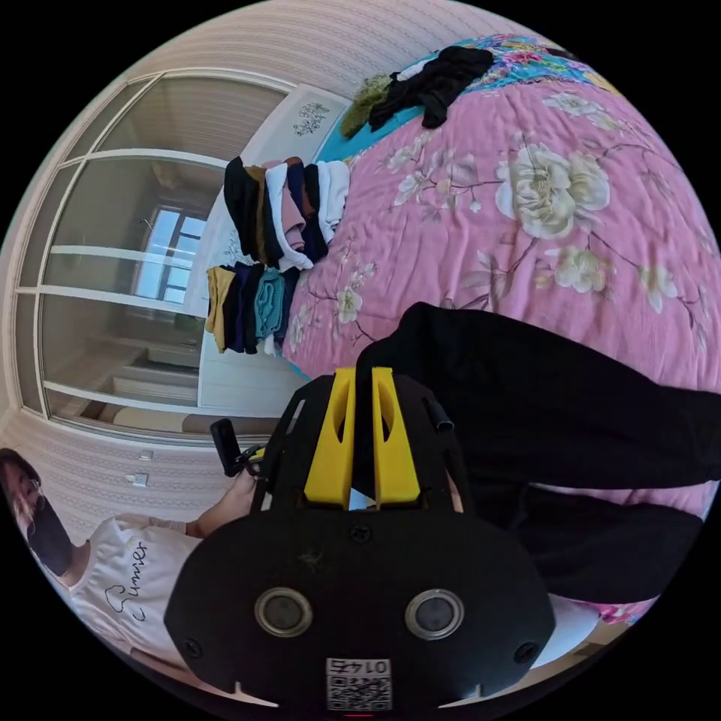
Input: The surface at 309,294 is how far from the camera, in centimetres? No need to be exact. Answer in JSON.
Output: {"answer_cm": 59}
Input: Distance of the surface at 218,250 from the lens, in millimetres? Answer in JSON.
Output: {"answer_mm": 877}
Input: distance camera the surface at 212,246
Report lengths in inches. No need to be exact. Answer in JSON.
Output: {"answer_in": 34}
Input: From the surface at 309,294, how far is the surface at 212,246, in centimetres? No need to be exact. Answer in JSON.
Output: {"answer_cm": 83}
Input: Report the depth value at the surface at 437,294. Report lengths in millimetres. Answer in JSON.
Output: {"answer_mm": 258}
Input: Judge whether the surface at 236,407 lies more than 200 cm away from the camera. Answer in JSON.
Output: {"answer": false}
